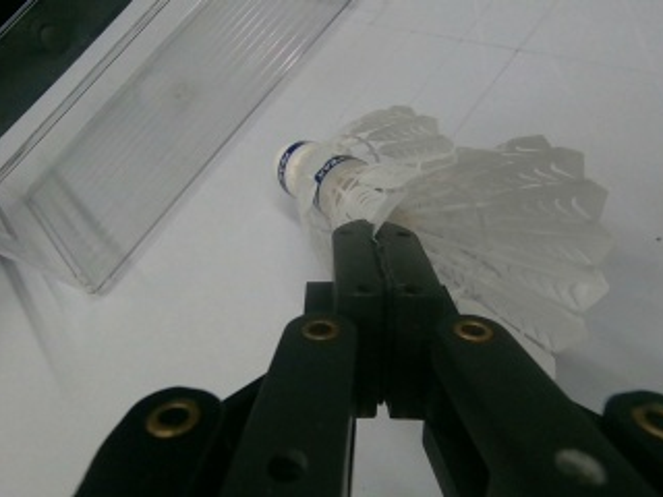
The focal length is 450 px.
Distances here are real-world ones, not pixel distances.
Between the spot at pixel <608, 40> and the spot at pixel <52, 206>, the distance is 0.334 metres.
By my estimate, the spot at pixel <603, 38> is 0.182 metres from the camera.
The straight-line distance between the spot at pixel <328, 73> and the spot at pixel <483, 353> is 0.213 metres.
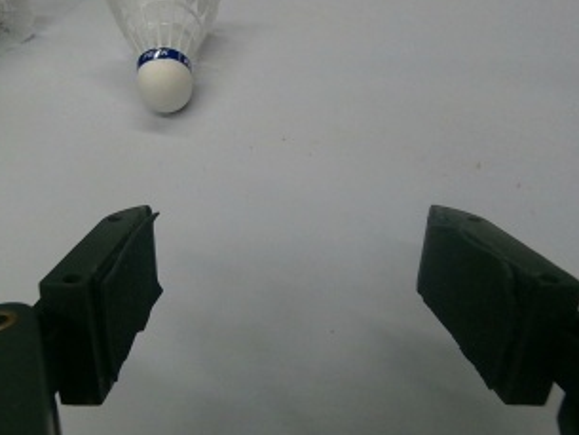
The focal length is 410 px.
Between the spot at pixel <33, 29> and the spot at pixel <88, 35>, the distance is 0.055 metres.
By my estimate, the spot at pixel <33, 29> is 0.284 metres from the camera.
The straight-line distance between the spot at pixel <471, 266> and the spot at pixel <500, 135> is 0.097 metres.
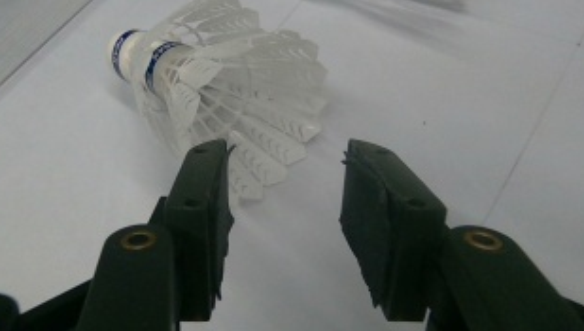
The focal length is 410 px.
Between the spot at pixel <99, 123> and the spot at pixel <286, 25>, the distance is 0.105 metres.
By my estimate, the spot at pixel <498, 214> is 0.149 metres from the camera.
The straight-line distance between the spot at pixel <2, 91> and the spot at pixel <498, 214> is 0.247 metres.
